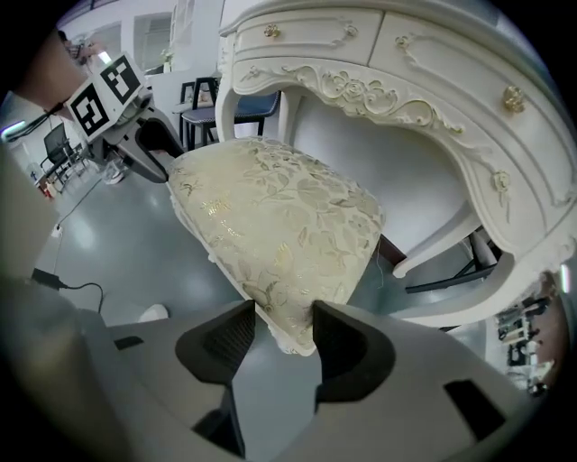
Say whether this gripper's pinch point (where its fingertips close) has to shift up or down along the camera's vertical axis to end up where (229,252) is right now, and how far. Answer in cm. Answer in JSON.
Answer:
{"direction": "up", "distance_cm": 3.7}

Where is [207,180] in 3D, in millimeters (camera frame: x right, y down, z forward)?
(-91, -61, 138)

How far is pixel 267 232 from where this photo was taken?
0.386 ft

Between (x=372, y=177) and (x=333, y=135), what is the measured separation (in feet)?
0.915

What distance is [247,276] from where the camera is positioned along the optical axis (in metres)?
0.104

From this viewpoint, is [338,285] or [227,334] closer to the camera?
[227,334]

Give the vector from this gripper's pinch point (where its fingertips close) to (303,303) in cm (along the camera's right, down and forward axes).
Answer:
(2.0, 0.2, -0.8)

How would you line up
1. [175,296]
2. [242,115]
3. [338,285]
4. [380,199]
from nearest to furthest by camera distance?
[338,285] → [175,296] → [242,115] → [380,199]

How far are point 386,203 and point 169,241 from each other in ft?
3.406

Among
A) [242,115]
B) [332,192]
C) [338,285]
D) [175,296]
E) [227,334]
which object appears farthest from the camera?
[242,115]

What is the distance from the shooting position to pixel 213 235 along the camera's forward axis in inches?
4.47

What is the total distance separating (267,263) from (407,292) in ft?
2.841

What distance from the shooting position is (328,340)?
0.073 meters

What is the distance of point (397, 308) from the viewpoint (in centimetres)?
51.1

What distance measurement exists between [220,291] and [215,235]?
0.453m

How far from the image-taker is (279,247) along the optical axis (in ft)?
0.371

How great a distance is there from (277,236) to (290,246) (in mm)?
14

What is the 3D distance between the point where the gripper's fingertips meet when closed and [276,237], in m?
0.050

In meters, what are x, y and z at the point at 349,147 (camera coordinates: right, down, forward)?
(0.294, -0.404, 0.551)

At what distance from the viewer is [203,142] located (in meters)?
0.483

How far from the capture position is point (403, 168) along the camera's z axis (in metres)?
0.435

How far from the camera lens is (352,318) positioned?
0.209 ft

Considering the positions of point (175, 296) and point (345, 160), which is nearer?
point (175, 296)

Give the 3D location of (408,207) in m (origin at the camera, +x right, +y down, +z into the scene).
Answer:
(0.556, -0.117, 0.496)

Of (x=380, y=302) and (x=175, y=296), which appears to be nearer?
(x=175, y=296)

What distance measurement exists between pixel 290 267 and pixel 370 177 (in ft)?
2.185

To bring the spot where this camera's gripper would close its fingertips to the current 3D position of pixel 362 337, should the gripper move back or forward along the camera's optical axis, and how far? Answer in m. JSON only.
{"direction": "back", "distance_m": 0.059}
